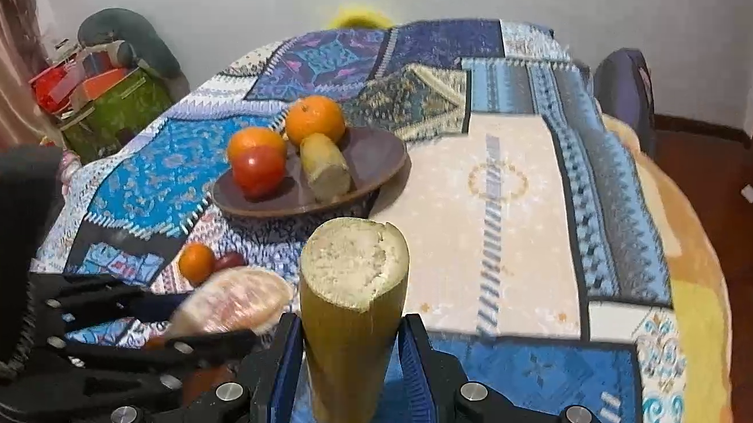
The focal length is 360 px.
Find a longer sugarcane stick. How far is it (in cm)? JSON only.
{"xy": [352, 318], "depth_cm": 9.8}
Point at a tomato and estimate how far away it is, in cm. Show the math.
Location: (258, 169)
Edge pixels: (238, 185), (280, 155)
Span in the image = sqrt((280 - 238)^2 + (185 - 155)^2) = 52 px
Actual span ≈ 4.8 cm
Depth = focal length * actual span / span in the image = 360 * 4.8 / 52 = 33.2 cm
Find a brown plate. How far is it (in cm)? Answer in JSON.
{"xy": [386, 158], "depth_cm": 32.6}
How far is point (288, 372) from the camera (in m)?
0.09
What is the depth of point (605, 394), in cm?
14.9
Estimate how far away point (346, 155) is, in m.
0.36
